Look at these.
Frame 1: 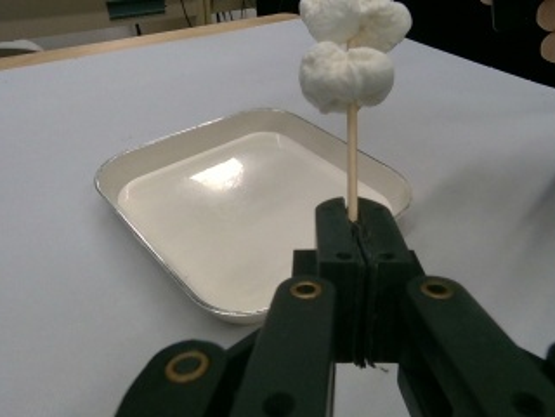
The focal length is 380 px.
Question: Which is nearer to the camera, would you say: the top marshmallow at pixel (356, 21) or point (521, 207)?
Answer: the top marshmallow at pixel (356, 21)

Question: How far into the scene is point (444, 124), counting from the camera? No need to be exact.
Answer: 336 millimetres

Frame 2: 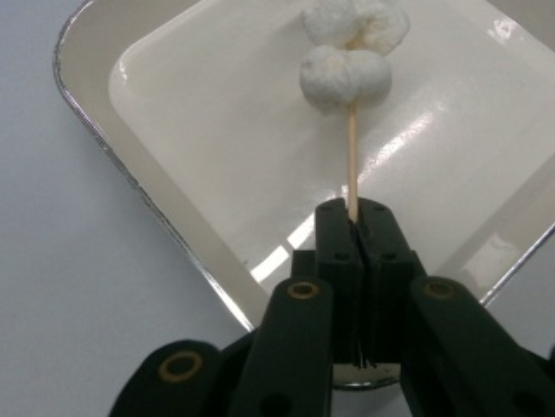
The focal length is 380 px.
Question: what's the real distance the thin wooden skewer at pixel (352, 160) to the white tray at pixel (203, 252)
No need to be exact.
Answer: 48 millimetres

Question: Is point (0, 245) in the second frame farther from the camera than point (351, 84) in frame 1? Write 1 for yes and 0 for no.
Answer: 1

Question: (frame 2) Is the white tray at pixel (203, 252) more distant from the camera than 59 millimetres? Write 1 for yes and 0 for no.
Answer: 1

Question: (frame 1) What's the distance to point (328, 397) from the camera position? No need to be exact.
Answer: 50 millimetres

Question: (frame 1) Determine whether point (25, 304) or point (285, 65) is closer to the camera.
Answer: point (25, 304)

